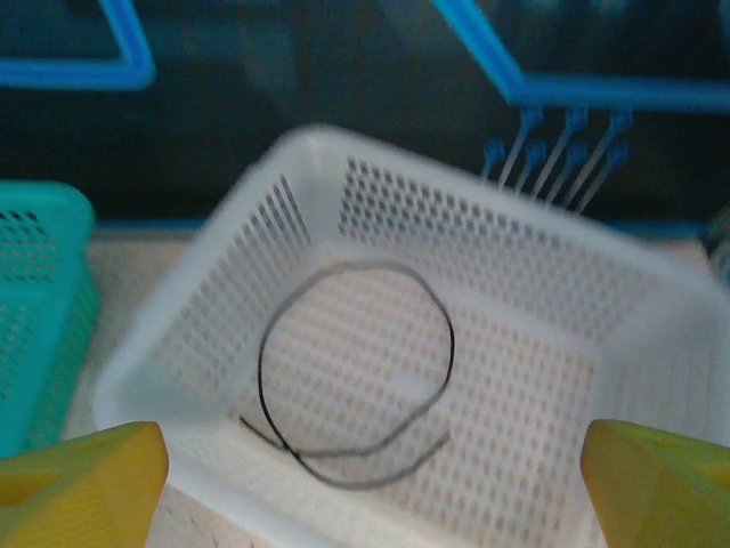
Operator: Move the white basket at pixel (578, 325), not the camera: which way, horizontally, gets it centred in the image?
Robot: Left
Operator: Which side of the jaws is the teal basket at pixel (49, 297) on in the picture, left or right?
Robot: Left
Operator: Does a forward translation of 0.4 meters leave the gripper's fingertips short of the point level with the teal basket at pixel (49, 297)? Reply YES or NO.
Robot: NO
